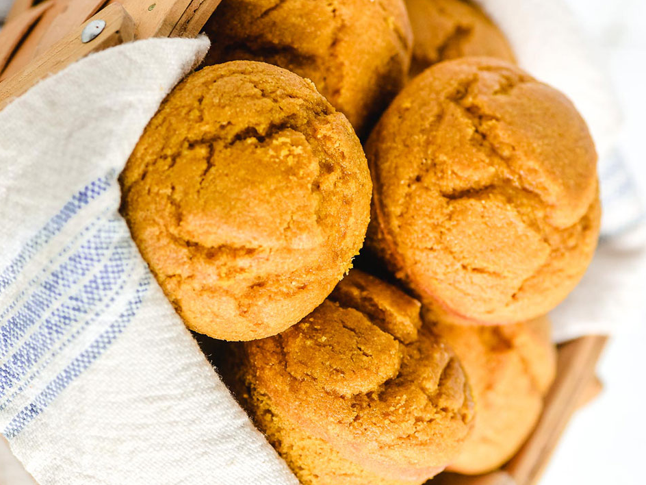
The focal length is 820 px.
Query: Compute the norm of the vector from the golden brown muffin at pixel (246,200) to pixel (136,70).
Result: 1.8 in
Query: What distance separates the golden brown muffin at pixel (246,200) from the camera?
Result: 8.3 in
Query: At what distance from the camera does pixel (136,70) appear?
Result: 8.5 in
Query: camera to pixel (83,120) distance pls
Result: 8.5 in
